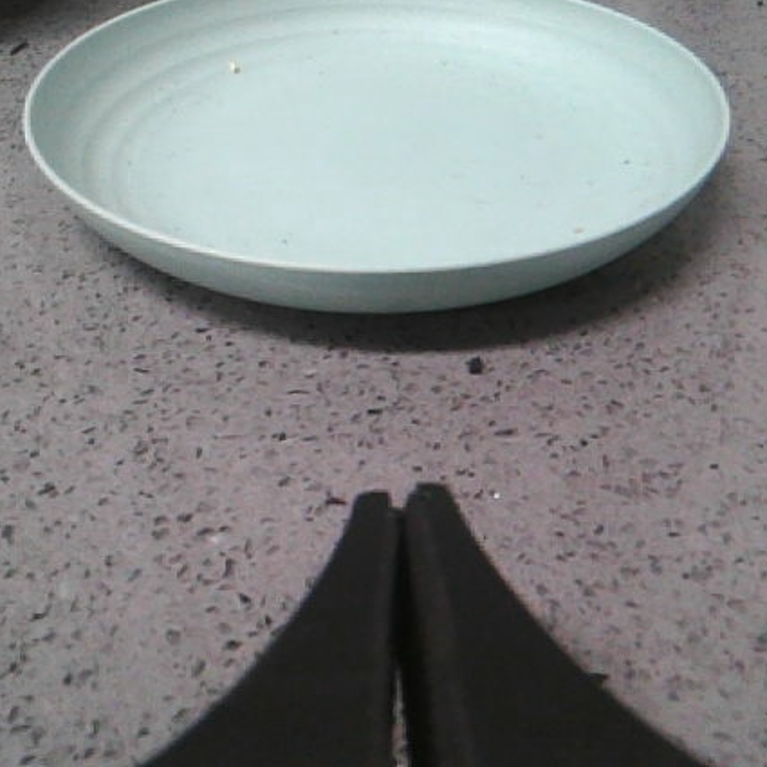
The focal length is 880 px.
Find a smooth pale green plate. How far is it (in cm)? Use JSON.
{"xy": [376, 138], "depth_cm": 28.6}
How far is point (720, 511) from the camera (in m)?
0.174
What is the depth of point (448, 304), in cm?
20.2
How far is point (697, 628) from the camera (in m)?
0.154
